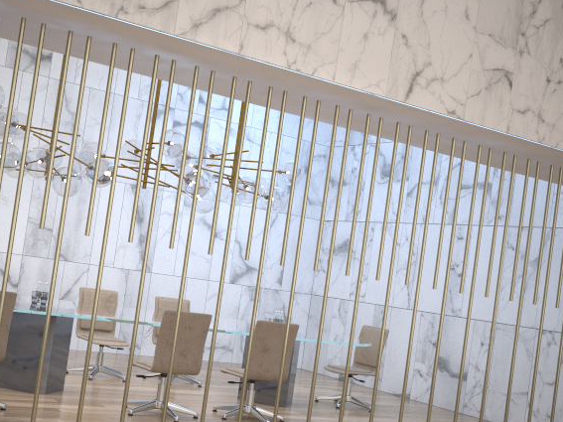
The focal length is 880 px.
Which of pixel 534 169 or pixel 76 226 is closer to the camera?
pixel 534 169

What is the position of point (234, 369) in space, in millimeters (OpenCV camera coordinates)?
(-459, 1564, 8605)

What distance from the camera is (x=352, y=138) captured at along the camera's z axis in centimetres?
1451

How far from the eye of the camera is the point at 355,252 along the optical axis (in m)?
14.0

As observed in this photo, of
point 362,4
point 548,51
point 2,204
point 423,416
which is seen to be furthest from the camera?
point 2,204

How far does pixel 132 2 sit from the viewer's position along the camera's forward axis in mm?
4209

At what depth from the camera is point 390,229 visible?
13389 mm

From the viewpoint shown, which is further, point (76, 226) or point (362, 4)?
point (76, 226)

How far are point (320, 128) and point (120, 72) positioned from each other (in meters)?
3.67

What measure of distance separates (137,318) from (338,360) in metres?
9.69

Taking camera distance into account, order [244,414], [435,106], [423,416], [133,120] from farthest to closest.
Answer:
[133,120]
[423,416]
[244,414]
[435,106]

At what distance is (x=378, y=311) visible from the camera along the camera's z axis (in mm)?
13312

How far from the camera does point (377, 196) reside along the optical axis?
45.2 ft

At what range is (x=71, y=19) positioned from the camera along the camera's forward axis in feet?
14.1

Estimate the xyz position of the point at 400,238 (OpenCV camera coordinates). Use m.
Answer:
(1.76, 0.42, 13.18)

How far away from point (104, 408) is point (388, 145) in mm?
7234

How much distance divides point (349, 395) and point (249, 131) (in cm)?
502

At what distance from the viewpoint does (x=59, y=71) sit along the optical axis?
1224cm

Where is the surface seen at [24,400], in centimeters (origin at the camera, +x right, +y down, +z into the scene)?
(-231, 170, 772)

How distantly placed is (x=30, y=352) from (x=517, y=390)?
19.8 feet

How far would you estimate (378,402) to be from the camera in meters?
11.5

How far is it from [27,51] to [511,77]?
8.12 m
